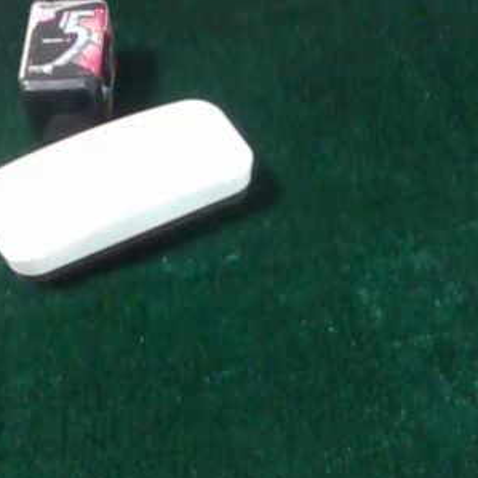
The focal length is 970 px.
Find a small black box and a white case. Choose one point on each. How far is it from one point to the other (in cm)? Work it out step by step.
Small black box: pixel (66, 71), depth ≈ 50.8 cm
White case: pixel (130, 175), depth ≈ 47.4 cm
Offset across the image ≈ 6.8 cm
Depth offset = 50.8 − 47.4 = 3.4 cm
Straight-line distance = √(offset across the image² + depth offset²) = √(6.8² + 3.4²) = 7.6 cm
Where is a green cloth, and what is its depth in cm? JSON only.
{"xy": [421, 381], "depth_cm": 43.4}
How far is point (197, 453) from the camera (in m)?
0.409
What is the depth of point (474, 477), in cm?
40.3
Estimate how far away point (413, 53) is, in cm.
58.2
